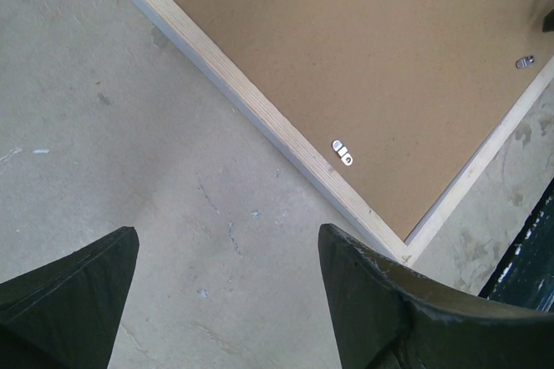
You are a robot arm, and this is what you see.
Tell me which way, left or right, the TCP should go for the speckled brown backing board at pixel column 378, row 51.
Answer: Right
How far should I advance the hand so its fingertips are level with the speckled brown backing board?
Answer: Roughly 7.2 inches
